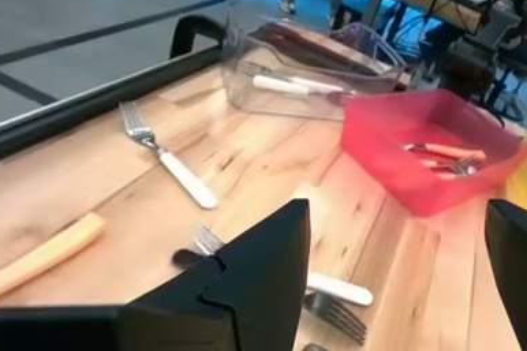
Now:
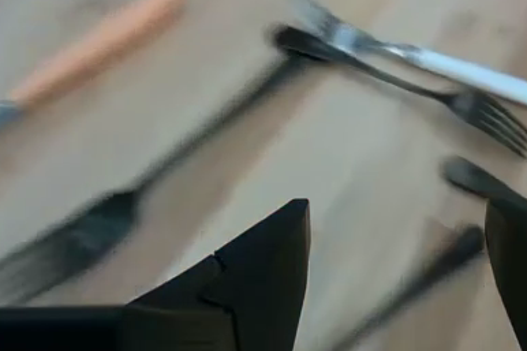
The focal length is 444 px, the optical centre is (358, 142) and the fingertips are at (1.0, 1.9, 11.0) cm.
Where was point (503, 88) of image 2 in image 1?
[343, 293]
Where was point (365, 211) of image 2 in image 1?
out of view
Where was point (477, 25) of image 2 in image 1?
[325, 246]
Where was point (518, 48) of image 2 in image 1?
[354, 263]
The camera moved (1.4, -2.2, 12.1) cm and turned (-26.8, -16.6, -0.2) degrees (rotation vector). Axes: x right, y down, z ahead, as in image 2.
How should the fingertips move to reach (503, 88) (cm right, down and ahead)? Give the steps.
In image 1: (343, 293)
Lens distortion: small
With the camera's turn undone = (343, 293) rotated by (26.8, 16.6, 0.2) degrees = (474, 80)
Shift in x = 474 - 503 = -29 px
Pixels from centre = 474 - 358 = 116 px
Depth = (focal length × move right - pixels from centre × move ahead) / shift = (444 × 1.4 - 116 × 12.1) / (-29) = (621.6 - 1403.6) / (-29) = -782 / (-29) = 27.0 cm
Right of the camera = (x - centre x) × depth / focal length = (503 - 358) × 27.0 / 444 = 8.8 cm
Down from the camera = (y - centre y) × depth / focal length = (88 - 142) × 27.0 / 444 = -3.3 cm
From the fingertips = (right, down, depth) - fingertips = (8.8, -3.3, 27.0) - (1.0, 1.9, 11.0) = (7.8, -5.2, 16.0) cm
Between the fingers? no
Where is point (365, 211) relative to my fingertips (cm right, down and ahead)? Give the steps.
In image 1: out of view, so can't triangulate
Depth by eye ≈ 22.4 cm
Right of the camera = (x - centre x) × depth / focal length = (365 - 358) × 22.4 / 444 = 0.4 cm
Down from the camera = (y - centre y) × depth / focal length = (211 - 142) × 22.4 / 444 = 3.5 cm
From the fingertips = (right, down, depth) - fingertips = (0.4, 3.5, 22.4) - (1.0, 1.9, 11.0) = (-0.6, 1.6, 11.4) cm
Between the fingers? no
